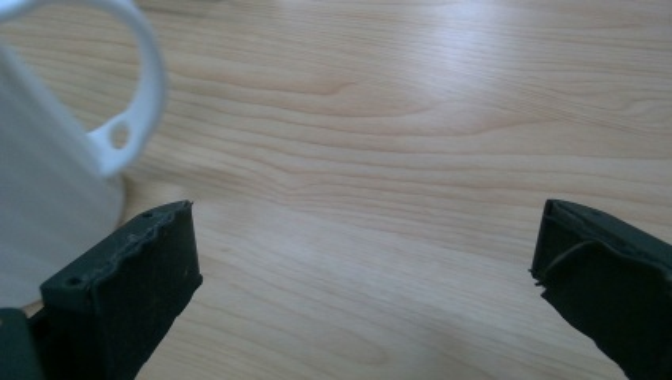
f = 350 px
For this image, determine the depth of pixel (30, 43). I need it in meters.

0.225 m

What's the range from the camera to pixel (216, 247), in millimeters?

147 mm

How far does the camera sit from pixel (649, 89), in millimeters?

187 mm

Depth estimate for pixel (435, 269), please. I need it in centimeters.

13.9 cm

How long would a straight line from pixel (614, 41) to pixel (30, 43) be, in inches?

14.6 in

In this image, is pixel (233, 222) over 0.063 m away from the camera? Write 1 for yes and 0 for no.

1

